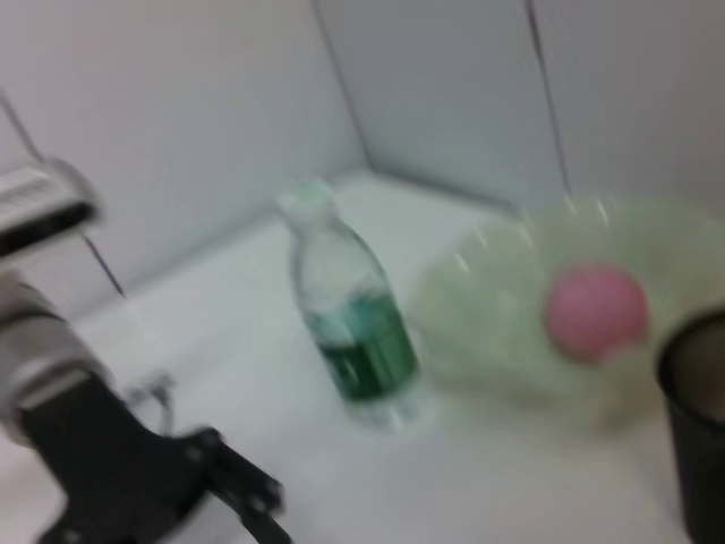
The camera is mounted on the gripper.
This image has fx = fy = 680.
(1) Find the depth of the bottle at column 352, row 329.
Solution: About 42.6 cm
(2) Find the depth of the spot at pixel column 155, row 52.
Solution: About 77.0 cm
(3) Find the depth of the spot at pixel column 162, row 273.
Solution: About 80.0 cm
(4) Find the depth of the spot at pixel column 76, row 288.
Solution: About 80.9 cm
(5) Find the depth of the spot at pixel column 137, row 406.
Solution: About 57.9 cm
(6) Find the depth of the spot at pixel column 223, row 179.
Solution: About 85.9 cm
